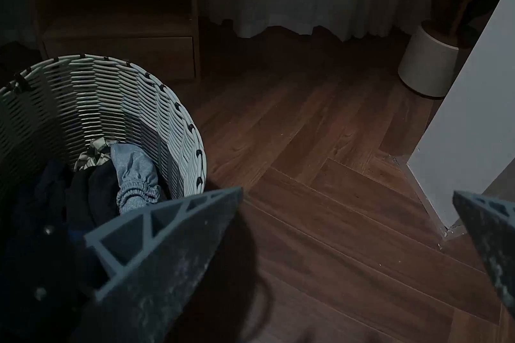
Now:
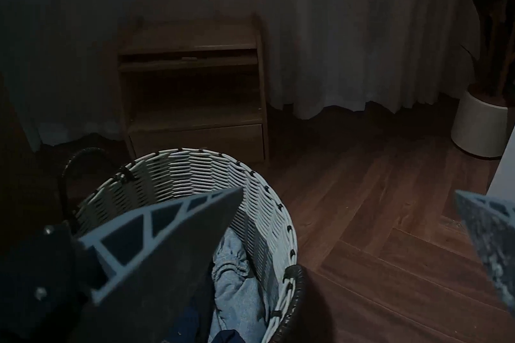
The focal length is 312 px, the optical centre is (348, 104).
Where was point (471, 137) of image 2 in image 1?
[418, 74]
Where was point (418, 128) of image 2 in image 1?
[366, 60]
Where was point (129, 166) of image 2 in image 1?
[24, 73]
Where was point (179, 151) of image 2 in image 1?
[81, 58]
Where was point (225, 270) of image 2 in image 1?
[131, 195]
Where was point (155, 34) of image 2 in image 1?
out of view
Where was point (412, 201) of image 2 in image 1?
[350, 133]
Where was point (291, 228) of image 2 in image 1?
[201, 152]
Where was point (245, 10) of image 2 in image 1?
out of view
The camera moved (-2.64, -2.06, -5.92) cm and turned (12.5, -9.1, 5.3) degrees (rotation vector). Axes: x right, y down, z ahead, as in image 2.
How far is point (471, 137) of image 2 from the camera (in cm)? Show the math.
In image 1: (418, 74)
Lens distortion: small
Without the rotation = (418, 74) rotated by (-12.5, 9.1, -5.3) degrees = (473, 134)
Parallax in y = 134 - 137 = -3 px, too small to triangulate
Estimated depth ≈ 109.0 cm
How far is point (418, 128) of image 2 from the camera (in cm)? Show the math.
In image 1: (366, 60)
Lens distortion: small
Without the rotation = (366, 60) rotated by (-12.5, 9.1, -5.3) degrees = (415, 124)
Parallax in y = 124 - 128 = -4 px, too small to triangulate
Estimated depth ≈ 123.9 cm
